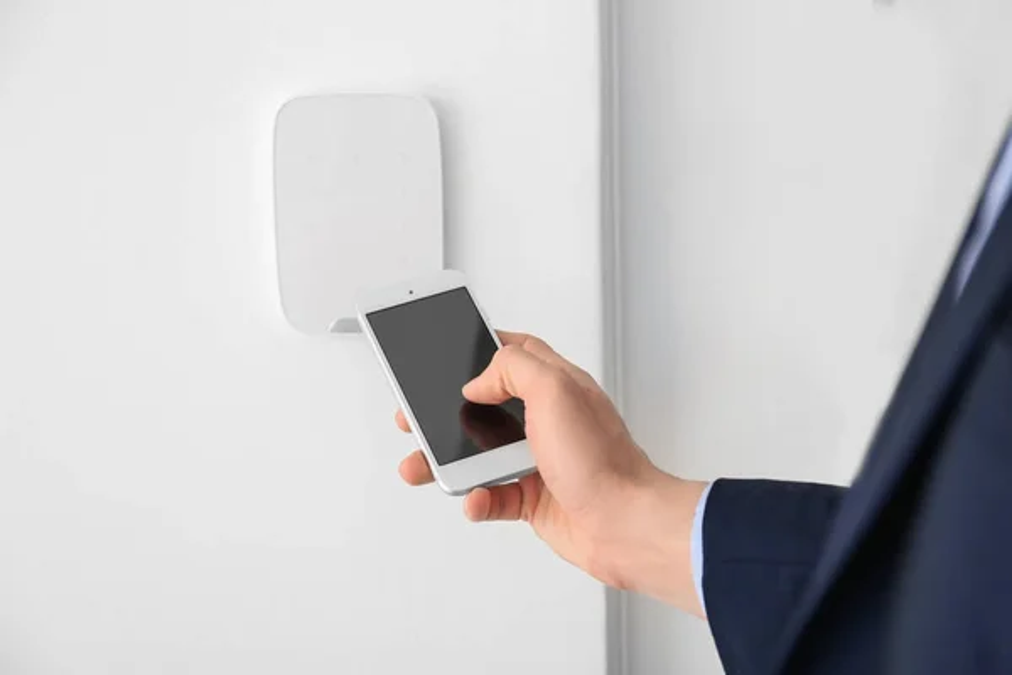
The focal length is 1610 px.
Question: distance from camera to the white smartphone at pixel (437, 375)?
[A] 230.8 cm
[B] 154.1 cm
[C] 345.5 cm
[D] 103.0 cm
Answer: [D] 103.0 cm

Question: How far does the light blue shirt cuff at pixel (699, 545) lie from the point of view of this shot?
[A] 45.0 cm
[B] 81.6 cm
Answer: [B] 81.6 cm

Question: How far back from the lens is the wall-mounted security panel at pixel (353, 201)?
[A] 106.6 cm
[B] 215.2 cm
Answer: [A] 106.6 cm

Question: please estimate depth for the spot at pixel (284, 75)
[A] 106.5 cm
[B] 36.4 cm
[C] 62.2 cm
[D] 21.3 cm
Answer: [A] 106.5 cm

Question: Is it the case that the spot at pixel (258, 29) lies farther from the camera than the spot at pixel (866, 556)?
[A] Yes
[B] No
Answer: [A] Yes

